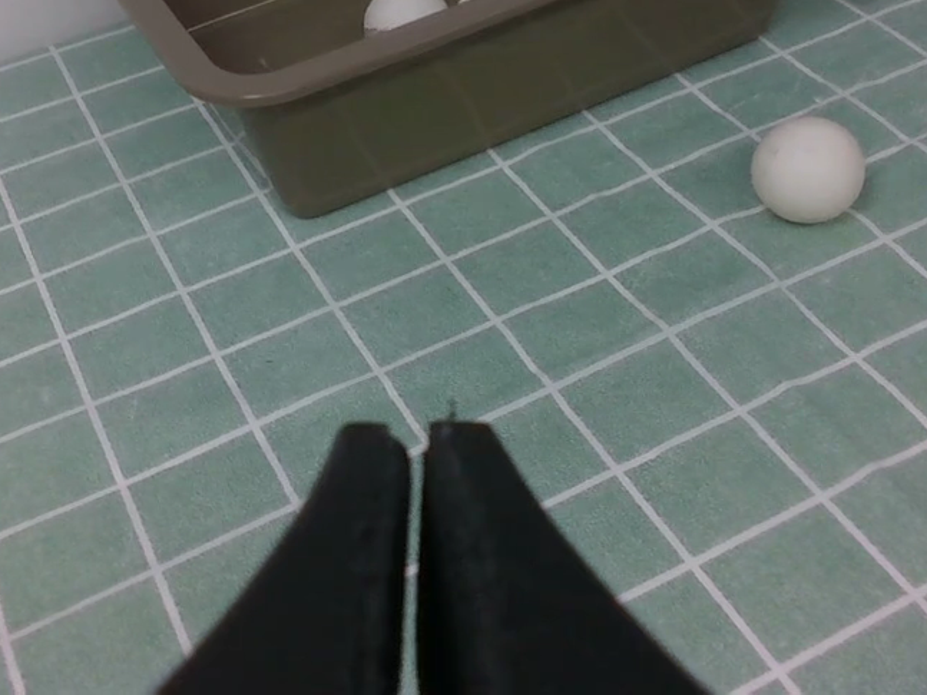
What does the small matte white ball at (810, 155) measure across? Answer: 4.0 cm
